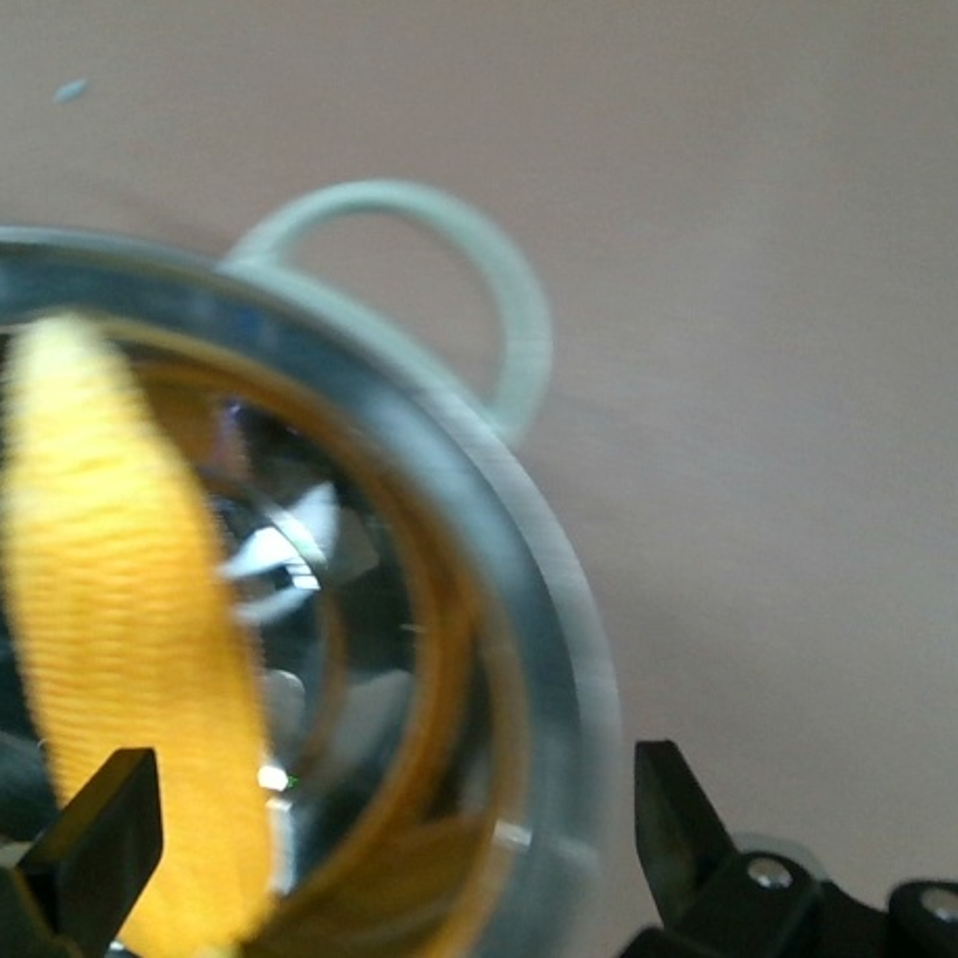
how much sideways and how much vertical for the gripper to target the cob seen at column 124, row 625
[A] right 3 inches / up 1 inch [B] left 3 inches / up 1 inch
B
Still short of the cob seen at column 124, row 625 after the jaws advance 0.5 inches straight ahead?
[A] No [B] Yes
B
